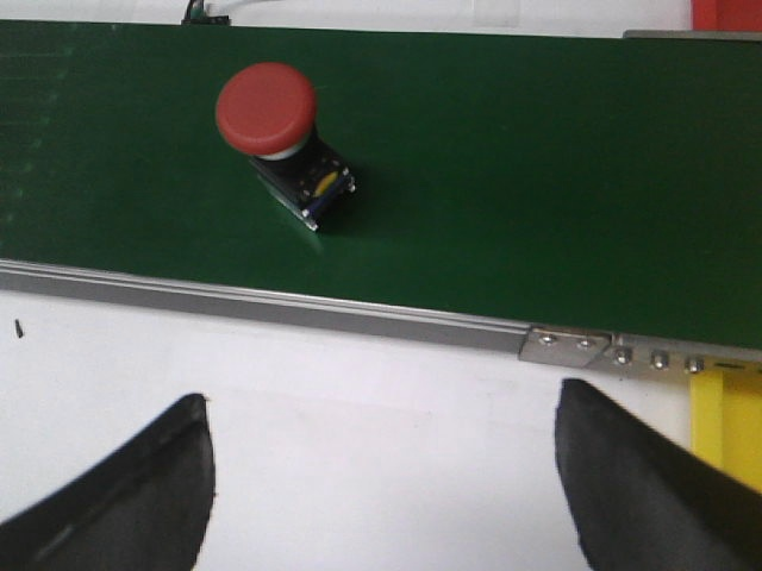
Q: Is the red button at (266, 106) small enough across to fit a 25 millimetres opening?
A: No.
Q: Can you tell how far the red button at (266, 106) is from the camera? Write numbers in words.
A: Two hundred thirteen millimetres.
